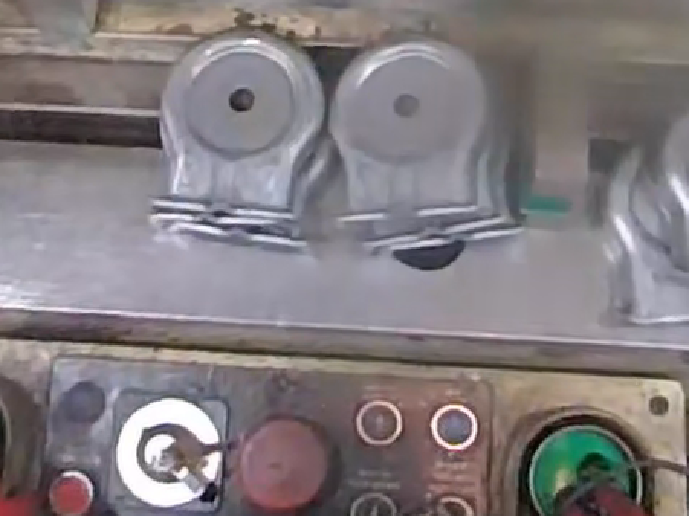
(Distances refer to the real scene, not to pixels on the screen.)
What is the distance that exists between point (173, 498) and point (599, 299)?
0.30 meters

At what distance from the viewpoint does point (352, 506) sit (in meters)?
0.67

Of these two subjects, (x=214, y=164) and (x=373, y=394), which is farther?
(x=373, y=394)

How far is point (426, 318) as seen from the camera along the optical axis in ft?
2.17

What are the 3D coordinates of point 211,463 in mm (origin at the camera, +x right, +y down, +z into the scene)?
(-88, 135, 679)

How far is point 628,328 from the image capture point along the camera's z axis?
63.3 cm

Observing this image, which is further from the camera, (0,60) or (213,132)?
(0,60)

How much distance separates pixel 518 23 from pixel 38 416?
0.41 metres

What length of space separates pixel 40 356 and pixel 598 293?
1.225ft

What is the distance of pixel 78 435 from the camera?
2.250 feet

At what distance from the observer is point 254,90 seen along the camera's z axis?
633mm

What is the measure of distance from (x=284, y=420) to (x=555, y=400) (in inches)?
7.13

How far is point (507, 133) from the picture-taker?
0.64m

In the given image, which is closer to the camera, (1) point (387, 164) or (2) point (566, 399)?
(1) point (387, 164)

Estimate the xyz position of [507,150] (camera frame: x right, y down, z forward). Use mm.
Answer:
(102, -67, 639)

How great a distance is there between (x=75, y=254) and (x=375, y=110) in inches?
8.53

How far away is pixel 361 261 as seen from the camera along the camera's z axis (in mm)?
667

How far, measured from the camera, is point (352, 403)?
68.6 centimetres

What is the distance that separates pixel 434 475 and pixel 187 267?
21.1 centimetres

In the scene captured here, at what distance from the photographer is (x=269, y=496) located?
0.67 meters

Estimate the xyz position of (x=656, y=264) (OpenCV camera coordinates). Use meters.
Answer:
(0.186, 0.004, 0.618)
